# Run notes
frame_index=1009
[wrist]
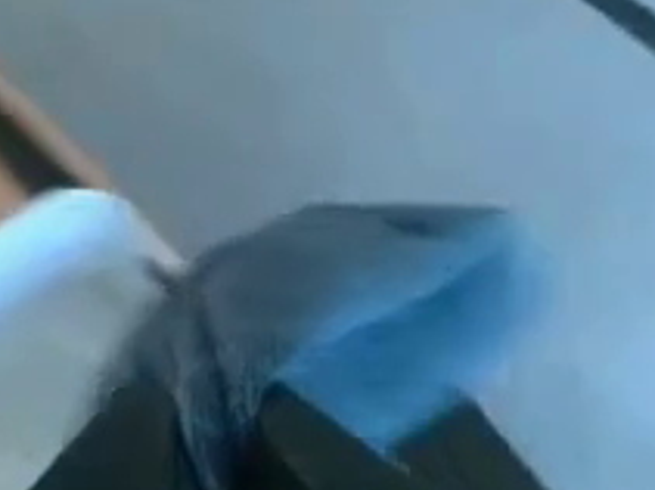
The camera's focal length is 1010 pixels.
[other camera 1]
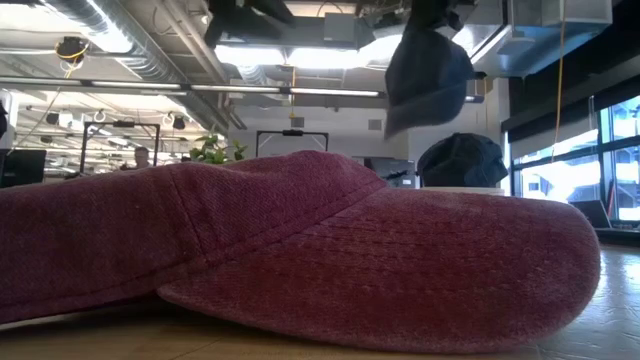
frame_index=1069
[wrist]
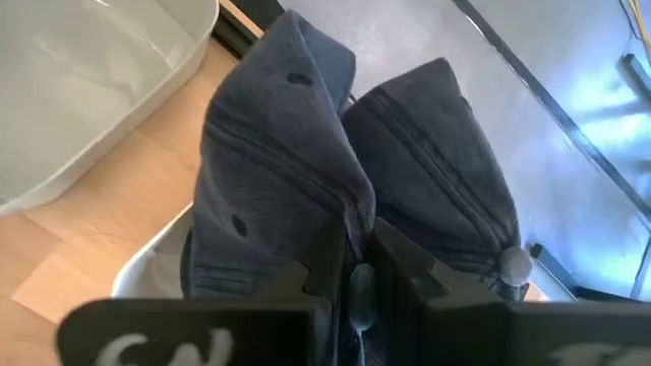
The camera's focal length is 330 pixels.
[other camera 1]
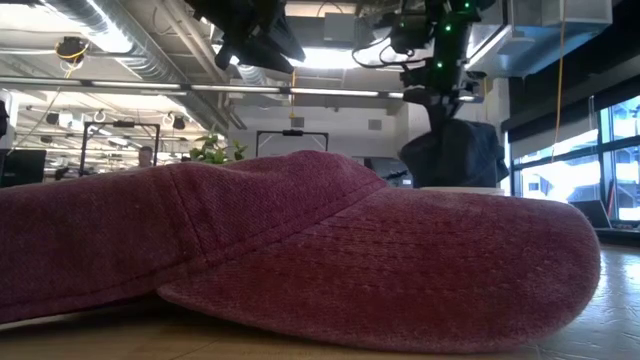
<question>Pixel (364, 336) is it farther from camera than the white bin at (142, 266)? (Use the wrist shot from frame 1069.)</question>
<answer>No.</answer>
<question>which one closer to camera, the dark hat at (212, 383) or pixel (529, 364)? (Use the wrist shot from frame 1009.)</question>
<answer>The dark hat at (212, 383).</answer>
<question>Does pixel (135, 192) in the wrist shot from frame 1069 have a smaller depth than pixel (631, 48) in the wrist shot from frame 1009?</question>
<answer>Yes.</answer>
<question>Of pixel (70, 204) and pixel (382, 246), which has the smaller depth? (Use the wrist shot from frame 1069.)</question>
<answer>Pixel (382, 246).</answer>
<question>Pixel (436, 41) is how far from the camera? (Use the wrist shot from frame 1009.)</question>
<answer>Around 174cm.</answer>
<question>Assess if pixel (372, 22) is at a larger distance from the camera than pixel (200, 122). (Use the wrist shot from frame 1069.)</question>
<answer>Yes.</answer>
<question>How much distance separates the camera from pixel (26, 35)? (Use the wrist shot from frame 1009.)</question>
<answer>Around 161cm.</answer>
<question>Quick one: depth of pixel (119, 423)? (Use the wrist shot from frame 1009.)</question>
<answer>Around 9cm.</answer>
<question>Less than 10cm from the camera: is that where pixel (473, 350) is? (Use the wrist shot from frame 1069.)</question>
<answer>Yes.</answer>
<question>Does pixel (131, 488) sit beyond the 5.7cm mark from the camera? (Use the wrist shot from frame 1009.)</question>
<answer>Yes.</answer>
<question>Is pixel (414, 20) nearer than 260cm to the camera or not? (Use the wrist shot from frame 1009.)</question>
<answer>Yes.</answer>
